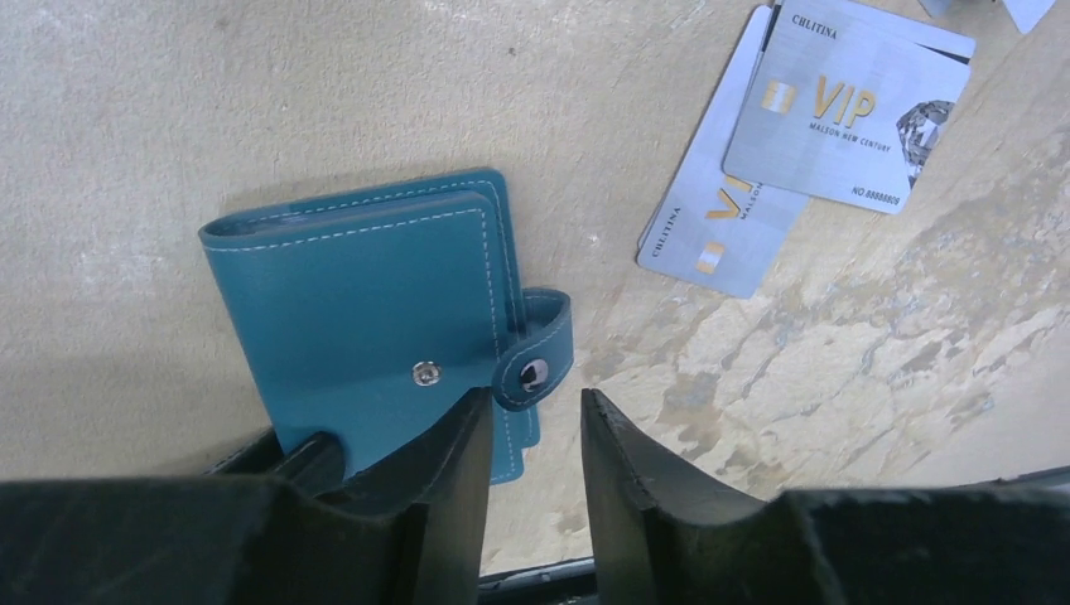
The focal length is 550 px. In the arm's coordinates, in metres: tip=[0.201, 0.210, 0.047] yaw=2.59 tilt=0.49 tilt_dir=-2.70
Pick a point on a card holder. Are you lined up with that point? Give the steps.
Card holder: at (388, 318)
Spot straight below the gripper: (530, 391)
Error right in the picture ≈ -0.036 m
Error up in the picture ≈ 0.021 m
Picture right, in the arm's axes = (cos(yaw), sin(yaw)) = (cos(2.59), sin(2.59)) = (-0.852, 0.524)
Picture up, in the arm's axes = (-sin(yaw), cos(yaw)) = (-0.524, -0.852)
Move = error right * picture right + error up * picture up = -0.036 * (-0.852, 0.524) + 0.021 * (-0.524, -0.852) = (0.020, -0.037) m
Target = tip + move = (0.201, 0.210) + (0.020, -0.037) = (0.221, 0.173) m
Length of the move = sqrt(0.020^2 + (-0.037)^2) = 0.042 m
Lined up (within 0.02 m)? 0.042 >= 0.02, so no
